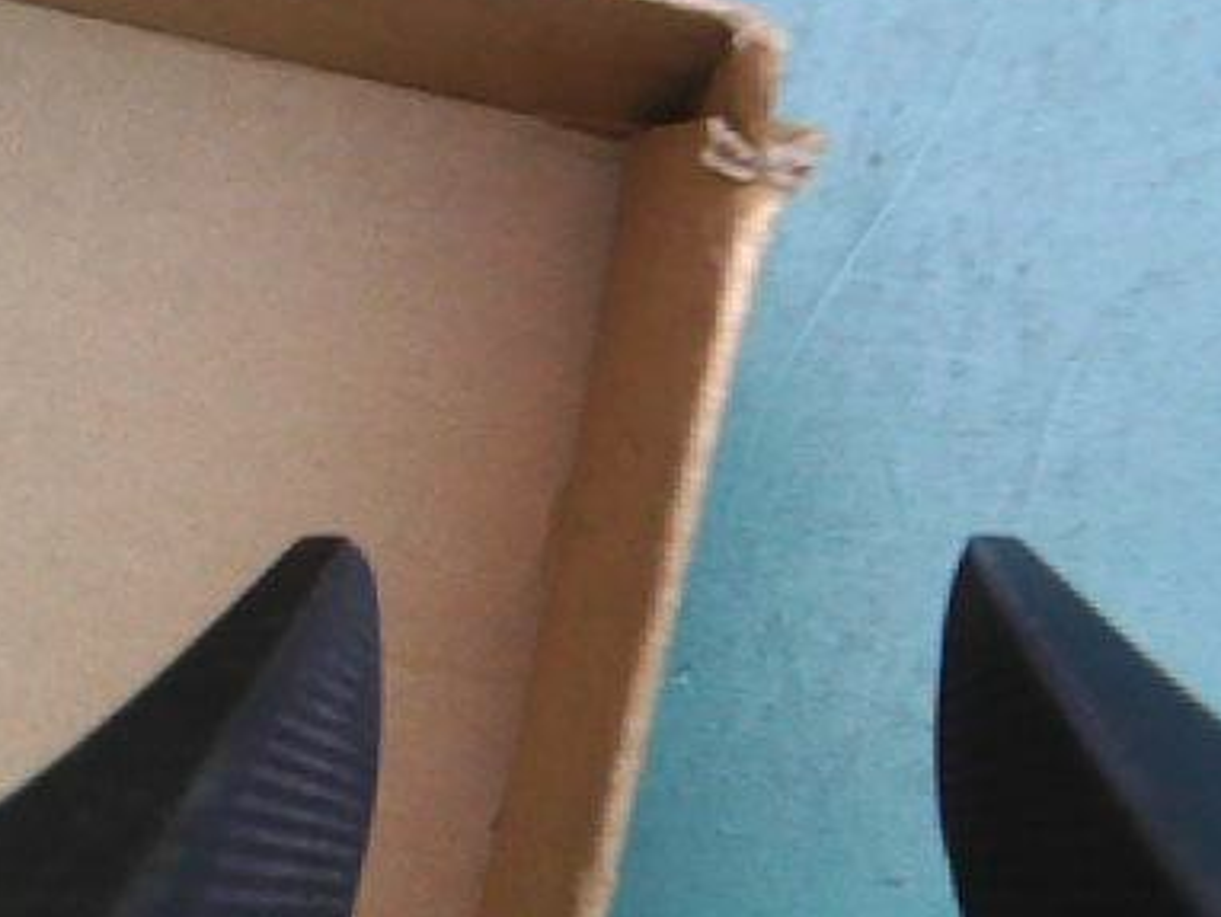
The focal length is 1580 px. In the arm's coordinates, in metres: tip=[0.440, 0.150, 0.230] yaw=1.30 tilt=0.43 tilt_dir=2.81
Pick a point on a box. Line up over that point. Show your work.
Box: at (116, 222)
Spot straight below the gripper: (627, 533)
Error right in the image ≈ -0.083 m
Error up in the image ≈ 0.040 m
Image right, in the arm's axes = (cos(yaw), sin(yaw)) = (cos(1.30), sin(1.30)) = (0.267, 0.964)
Image up, in the arm's axes = (-sin(yaw), cos(yaw)) = (-0.964, 0.267)
Move = error right * image right + error up * image up = -0.083 * (0.267, 0.964) + 0.040 * (-0.964, 0.267) = (-0.061, -0.069) m
Target = tip + move = (0.440, 0.150) + (-0.061, -0.069) = (0.379, 0.081) m
Length of the move = sqrt((-0.061)^2 + (-0.069)^2) = 0.092 m
Lined up before moving (within 0.02 m)? 0.092 >= 0.02, so no
